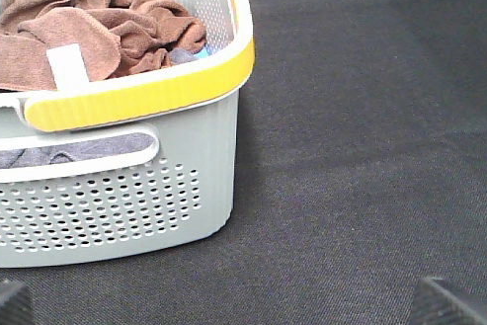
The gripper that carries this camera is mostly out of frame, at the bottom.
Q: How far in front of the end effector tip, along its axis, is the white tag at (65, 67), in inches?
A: Looking down the gripper's axis, the fingertips are behind the white tag at (65, 67) by 12.4 inches.
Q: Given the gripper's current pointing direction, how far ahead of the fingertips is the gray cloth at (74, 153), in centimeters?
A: In the pointing direction, the distance still to close between the jaws and the gray cloth at (74, 153) is 26.9 centimeters.
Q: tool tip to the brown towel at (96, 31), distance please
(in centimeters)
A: The brown towel at (96, 31) lies roughly 37.0 centimeters from the fingertips.
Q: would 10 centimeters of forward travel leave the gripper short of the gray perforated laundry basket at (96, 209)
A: Yes
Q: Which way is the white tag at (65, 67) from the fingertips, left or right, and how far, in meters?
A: The left-right offset of the white tag at (65, 67) with respect to the end effector is 0.124 meters left.
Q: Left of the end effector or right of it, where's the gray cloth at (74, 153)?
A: Relative to the gripper, the gray cloth at (74, 153) is on the left.
